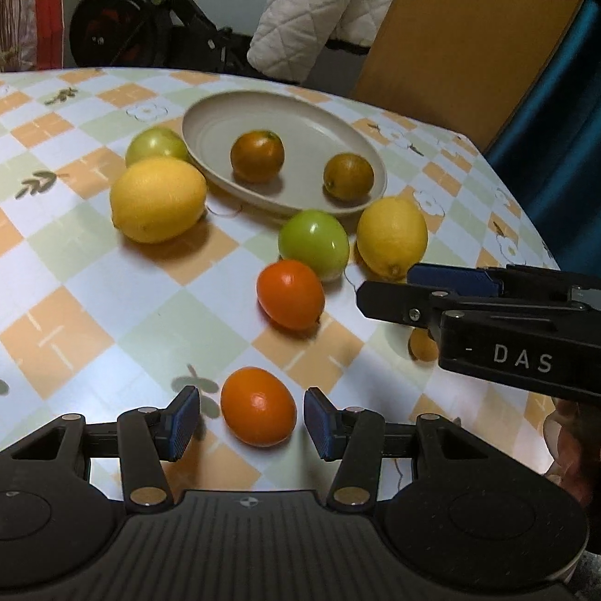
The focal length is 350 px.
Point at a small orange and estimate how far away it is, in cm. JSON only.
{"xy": [258, 407], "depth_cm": 15.1}
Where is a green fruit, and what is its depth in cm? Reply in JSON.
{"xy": [312, 238], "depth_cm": 21.5}
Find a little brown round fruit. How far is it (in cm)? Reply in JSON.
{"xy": [256, 155], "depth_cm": 24.3}
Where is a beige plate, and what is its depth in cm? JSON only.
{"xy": [312, 134], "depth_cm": 33.6}
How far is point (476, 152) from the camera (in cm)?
49.8
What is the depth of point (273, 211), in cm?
25.1
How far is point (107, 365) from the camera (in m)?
0.183
